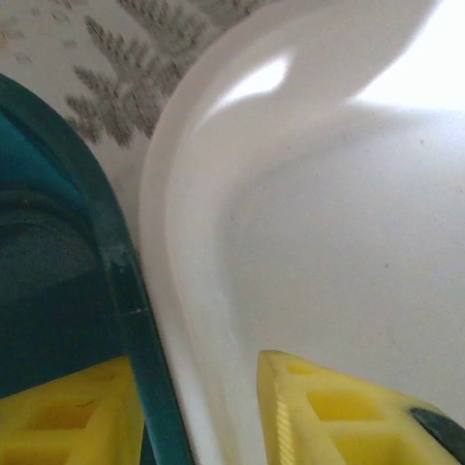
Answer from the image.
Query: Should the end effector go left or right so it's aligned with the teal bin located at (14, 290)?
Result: Left
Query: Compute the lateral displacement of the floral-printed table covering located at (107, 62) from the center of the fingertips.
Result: Left: 3.5 centimeters
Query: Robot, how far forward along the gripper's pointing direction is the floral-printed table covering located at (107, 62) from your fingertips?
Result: Approximately 8.5 centimeters
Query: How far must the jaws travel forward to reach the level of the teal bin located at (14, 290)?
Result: Approximately 3.8 centimeters
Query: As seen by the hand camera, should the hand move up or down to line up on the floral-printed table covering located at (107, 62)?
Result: Up
